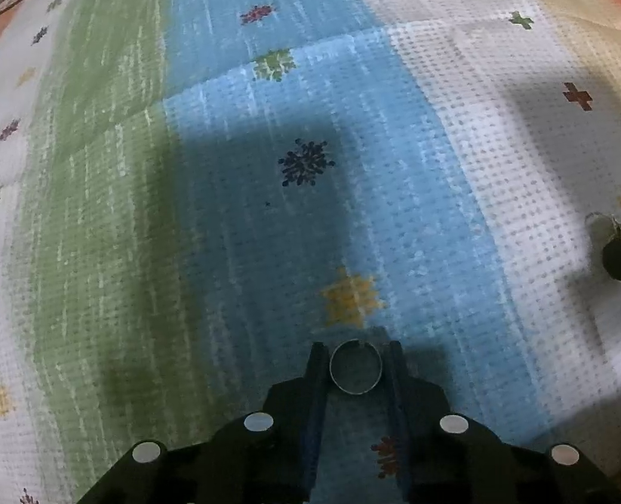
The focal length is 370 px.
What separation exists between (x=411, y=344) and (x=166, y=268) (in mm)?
96

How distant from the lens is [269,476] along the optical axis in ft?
0.215

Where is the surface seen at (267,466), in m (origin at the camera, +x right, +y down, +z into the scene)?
(-0.010, 0.045, 0.069)

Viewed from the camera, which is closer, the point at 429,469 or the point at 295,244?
the point at 429,469

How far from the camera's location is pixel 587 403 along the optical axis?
0.102 meters

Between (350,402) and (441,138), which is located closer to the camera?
(350,402)

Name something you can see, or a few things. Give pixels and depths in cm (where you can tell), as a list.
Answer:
- plain silver ring (355, 369)
- bedspread (109, 170): 15.5 cm

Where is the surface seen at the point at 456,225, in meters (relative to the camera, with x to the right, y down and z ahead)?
(0.054, -0.010, 0.128)

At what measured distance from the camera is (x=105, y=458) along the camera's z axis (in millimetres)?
112

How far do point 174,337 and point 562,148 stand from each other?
7.05 inches

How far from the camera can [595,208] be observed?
12.1 centimetres

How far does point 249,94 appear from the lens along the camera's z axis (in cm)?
15.8

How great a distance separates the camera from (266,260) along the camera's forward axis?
0.134 meters

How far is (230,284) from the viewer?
132 millimetres

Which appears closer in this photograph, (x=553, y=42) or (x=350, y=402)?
(x=350, y=402)

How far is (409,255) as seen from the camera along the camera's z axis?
0.127 metres

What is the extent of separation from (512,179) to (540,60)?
0.083 meters

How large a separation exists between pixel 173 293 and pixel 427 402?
3.86 inches
